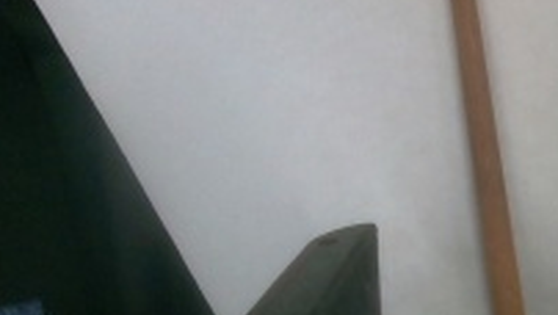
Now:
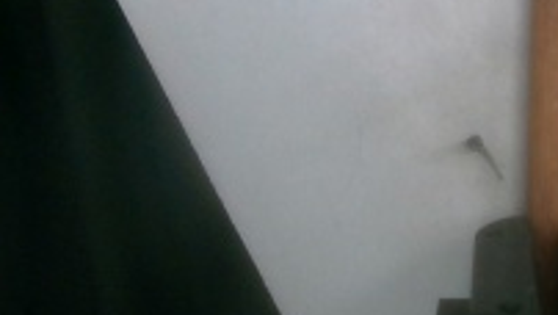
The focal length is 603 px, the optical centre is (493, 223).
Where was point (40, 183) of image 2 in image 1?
out of view
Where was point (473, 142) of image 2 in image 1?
out of view
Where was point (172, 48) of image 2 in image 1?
[224, 288]
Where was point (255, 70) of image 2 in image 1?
hidden
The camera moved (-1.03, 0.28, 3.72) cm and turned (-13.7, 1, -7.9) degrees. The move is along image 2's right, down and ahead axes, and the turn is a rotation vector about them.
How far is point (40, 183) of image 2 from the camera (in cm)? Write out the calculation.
Match in image 1: out of view, so can't triangulate
Depth ≈ 13.3 cm
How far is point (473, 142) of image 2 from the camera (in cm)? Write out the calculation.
Match in image 1: out of view, so can't triangulate
Depth ≈ 10.6 cm
